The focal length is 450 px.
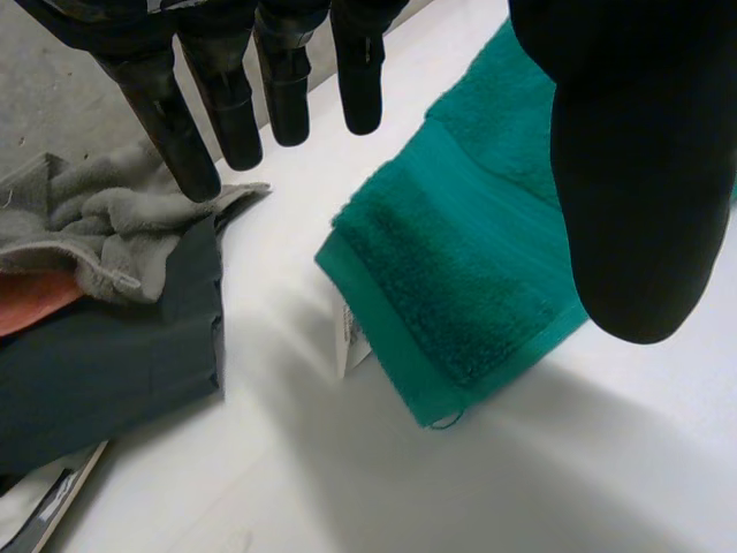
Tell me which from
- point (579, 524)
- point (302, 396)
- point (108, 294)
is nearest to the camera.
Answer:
point (579, 524)

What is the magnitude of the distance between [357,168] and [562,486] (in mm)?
274

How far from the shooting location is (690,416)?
0.440ft

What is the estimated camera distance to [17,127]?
53.1 centimetres

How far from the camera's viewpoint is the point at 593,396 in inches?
5.84

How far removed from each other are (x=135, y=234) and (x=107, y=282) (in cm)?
16.8

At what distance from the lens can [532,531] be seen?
0.127 m

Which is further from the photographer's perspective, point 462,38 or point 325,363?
point 462,38

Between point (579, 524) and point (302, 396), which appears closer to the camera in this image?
point (579, 524)

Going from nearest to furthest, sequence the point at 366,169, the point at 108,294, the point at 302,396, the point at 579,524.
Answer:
the point at 579,524
the point at 302,396
the point at 108,294
the point at 366,169

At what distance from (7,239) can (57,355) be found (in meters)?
0.201

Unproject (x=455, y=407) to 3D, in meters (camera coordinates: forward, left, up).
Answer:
(0.162, -0.031, -0.046)

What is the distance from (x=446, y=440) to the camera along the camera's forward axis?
0.158 metres

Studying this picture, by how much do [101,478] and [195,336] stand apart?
0.078 m

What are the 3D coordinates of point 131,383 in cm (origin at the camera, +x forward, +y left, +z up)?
(21.9, 11.6, -5.0)

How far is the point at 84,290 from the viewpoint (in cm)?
28.7

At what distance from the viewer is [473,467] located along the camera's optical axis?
0.148 metres

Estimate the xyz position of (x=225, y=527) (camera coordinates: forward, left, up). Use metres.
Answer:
(0.170, 0.055, -0.094)

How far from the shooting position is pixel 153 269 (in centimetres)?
36.3

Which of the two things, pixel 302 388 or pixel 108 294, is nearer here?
pixel 302 388

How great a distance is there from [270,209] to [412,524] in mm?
290

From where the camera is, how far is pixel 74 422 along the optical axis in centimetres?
20.7

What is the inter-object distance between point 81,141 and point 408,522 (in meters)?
0.623
